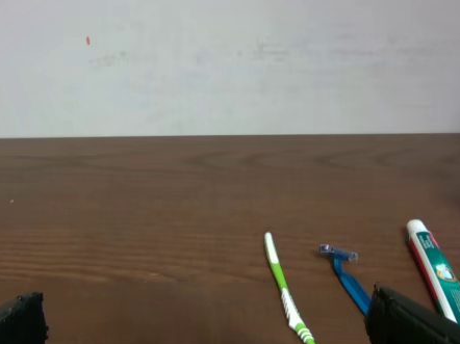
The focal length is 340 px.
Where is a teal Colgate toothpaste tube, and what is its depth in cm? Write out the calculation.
Location: (457, 308)
Endpoints: (430, 292), (456, 277)
Size in pixels = √((456 − 430)² + (292 − 277)²) = 30 px
Actual size ≈ 2.6 cm
Depth = focal length × actual size / size in pixels = 340 × 2.6 / 30 = 29.5 cm
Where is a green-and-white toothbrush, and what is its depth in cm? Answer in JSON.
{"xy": [299, 325], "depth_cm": 26.6}
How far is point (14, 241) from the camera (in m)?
0.38
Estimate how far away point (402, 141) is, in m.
0.58
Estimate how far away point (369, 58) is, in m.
0.54
